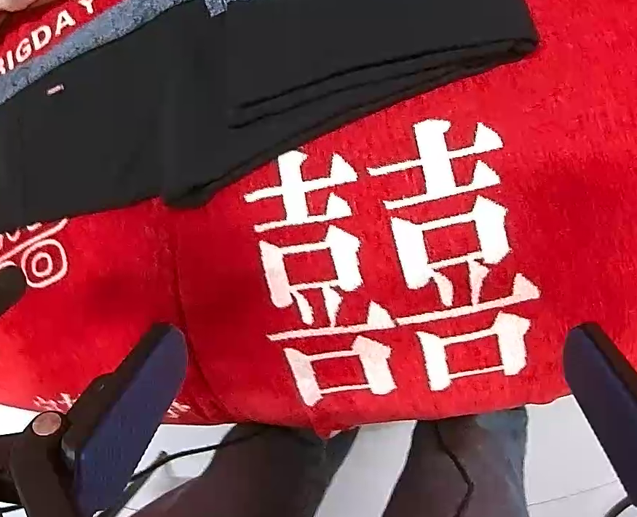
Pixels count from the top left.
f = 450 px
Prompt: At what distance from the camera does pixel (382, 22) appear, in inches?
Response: 10.7 inches

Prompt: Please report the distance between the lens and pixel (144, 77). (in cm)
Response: 36.7 centimeters

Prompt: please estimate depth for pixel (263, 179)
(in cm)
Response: 34.7 centimeters

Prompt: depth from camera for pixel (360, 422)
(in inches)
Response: 15.5 inches

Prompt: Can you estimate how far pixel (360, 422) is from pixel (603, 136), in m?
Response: 0.318 meters

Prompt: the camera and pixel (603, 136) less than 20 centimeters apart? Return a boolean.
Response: False

